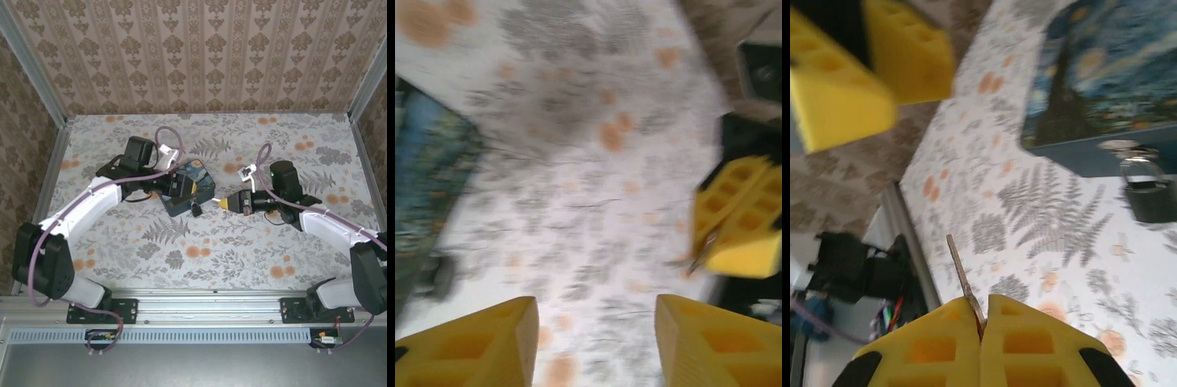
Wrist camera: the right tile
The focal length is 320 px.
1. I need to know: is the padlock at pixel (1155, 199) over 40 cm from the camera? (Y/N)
N
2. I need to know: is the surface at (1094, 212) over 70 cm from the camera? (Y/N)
N
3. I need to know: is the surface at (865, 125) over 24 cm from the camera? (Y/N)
N
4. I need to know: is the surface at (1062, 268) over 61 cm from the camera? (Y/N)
N
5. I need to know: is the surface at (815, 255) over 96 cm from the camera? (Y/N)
N
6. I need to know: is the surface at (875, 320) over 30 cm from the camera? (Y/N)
Y
